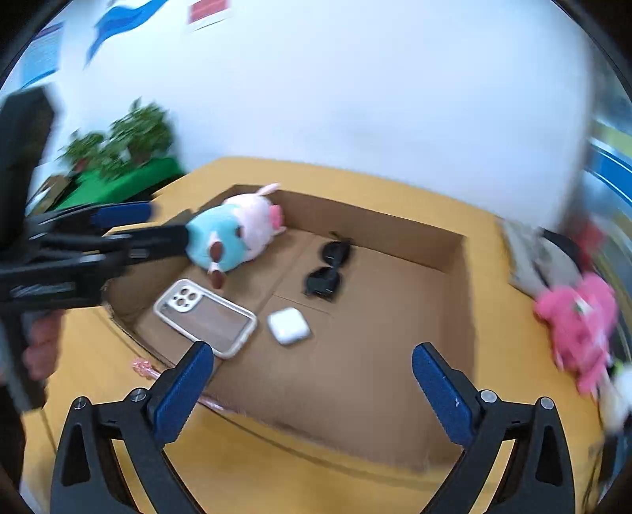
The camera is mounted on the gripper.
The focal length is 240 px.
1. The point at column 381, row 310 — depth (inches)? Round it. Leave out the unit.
14
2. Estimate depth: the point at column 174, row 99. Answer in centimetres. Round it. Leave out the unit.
79
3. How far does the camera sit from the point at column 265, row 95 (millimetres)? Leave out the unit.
692
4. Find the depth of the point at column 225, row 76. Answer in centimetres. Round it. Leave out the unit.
67
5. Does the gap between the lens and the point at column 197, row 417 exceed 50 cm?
No
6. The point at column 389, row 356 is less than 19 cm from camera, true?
No
